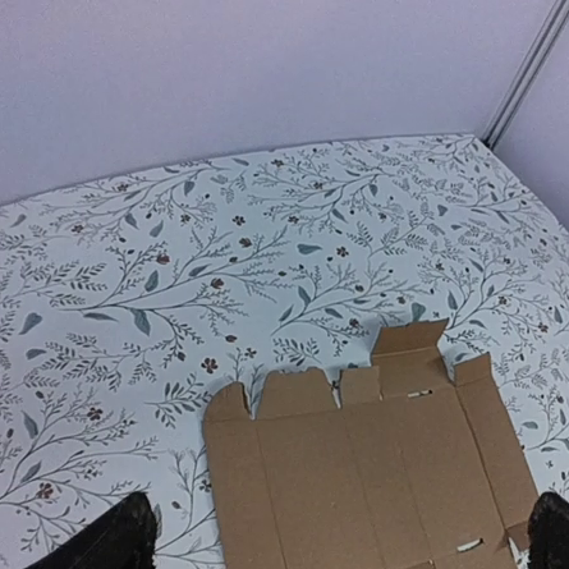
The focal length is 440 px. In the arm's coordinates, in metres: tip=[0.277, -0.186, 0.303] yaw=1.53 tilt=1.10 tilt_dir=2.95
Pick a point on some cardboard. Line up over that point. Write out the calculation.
Cardboard: at (403, 482)
Where the gripper would land: (243, 563)
Offset right in the picture ≈ 0.151 m
Offset up in the picture ≈ 0.086 m
Picture right, in the arm's axes = (cos(yaw), sin(yaw)) = (cos(1.53), sin(1.53)) = (0.041, 0.999)
Picture up, in the arm's axes = (-sin(yaw), cos(yaw)) = (-0.999, 0.041)
Move = offset right × picture right + offset up × picture up = 0.151 × (0.041, 0.999) + 0.086 × (-0.999, 0.041) = (-0.080, 0.154) m
Target = tip + move = (0.277, -0.186) + (-0.080, 0.154) = (0.197, -0.032) m
Distance to move = √((-0.080)² + 0.154²) = 0.174 m
Lined up before moving (within 0.02 m)? 0.174 ≥ 0.02, so no
